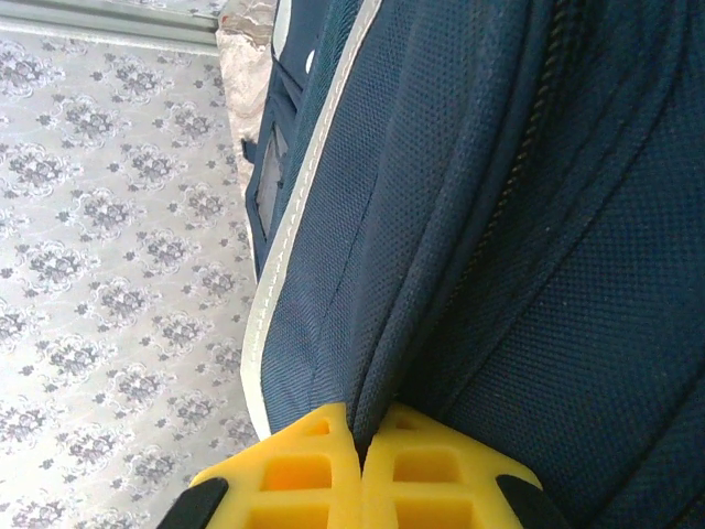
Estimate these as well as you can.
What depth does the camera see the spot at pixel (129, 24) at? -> 21 in
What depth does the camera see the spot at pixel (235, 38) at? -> 21 in
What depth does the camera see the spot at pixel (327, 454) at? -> 3 in
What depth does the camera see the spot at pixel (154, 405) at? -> 23 in
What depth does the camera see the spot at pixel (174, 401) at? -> 24 in
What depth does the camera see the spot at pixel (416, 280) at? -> 3 in
